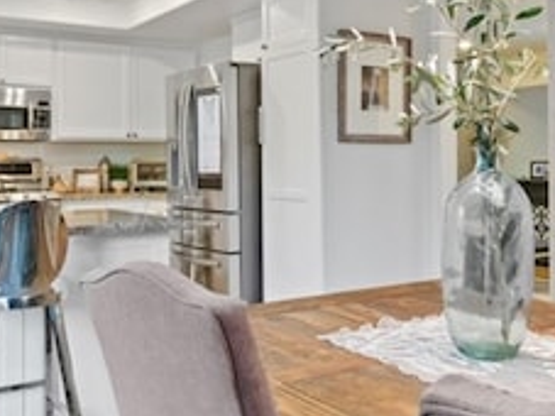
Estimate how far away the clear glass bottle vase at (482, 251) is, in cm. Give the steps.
Edge pixels: (484, 141), (484, 360)
True size: about 38.3 cm
Size in the image = 360 - 141 = 219 px
Focal length: about 720 px
Distance from the camera = focal length * true size / size in the image = 720 * 38.3 / 219 = 125.9 cm
